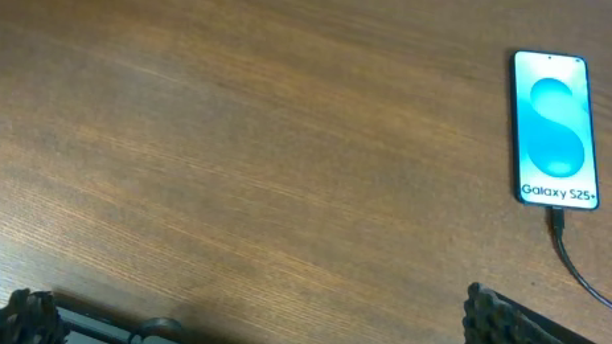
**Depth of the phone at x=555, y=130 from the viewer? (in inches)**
~17.2 inches

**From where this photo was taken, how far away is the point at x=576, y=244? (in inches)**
~16.5 inches

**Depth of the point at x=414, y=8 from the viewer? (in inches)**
~18.0 inches

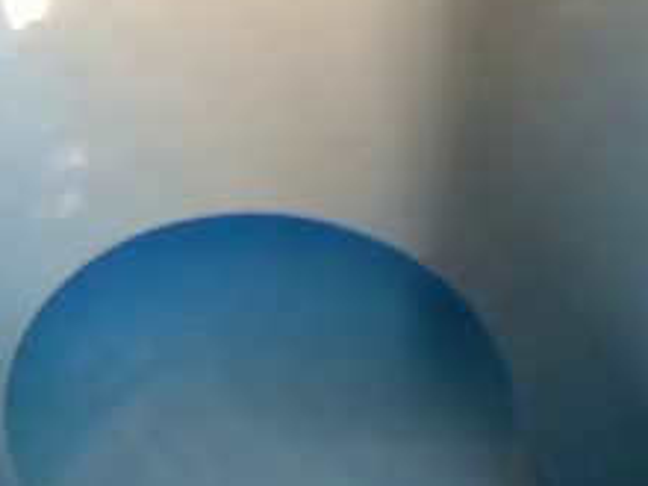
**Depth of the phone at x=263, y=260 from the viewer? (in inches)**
~3.0 inches

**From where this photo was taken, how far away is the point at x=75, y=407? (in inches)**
~3.2 inches

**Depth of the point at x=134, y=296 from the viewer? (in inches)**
~3.0 inches

